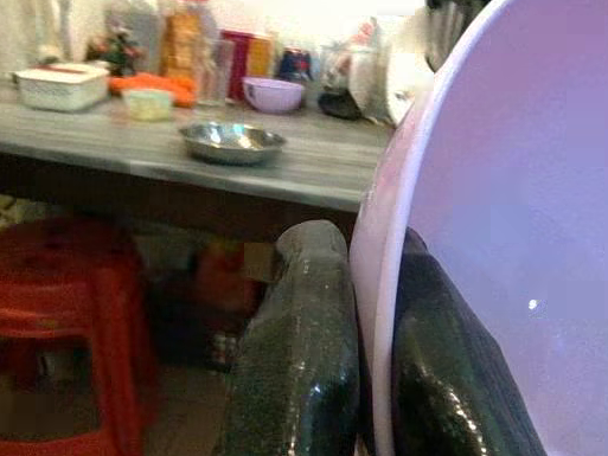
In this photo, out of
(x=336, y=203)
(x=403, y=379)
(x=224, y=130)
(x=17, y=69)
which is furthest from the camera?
(x=17, y=69)

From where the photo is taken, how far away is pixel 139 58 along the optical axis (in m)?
1.109

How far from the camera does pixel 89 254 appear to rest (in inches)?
34.71

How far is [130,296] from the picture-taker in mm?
896

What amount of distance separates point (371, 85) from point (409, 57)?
18.7 cm

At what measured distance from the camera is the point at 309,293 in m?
0.066

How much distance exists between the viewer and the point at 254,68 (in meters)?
1.113

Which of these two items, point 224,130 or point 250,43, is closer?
point 224,130

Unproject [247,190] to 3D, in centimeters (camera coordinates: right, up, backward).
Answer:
(-7.0, 4.7, -59.3)

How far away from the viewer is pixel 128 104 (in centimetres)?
82.6

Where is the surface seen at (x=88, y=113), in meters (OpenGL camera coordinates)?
(-0.382, 0.204, -0.844)

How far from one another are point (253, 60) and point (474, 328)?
1126 millimetres

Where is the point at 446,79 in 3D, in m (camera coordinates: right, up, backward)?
(0.020, 0.020, -0.066)

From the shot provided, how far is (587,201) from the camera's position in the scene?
5.03 inches

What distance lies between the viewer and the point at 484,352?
6.1cm

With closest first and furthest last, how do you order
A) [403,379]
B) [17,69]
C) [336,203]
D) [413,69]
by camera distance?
[403,379] < [336,203] < [413,69] < [17,69]

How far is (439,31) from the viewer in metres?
0.923

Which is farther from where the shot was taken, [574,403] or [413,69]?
[413,69]

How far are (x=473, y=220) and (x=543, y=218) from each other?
0.90 inches

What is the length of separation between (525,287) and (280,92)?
3.058ft

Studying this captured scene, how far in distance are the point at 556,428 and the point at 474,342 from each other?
0.096 metres

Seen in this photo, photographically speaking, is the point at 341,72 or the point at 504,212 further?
the point at 341,72

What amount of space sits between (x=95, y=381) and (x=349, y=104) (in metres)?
0.768
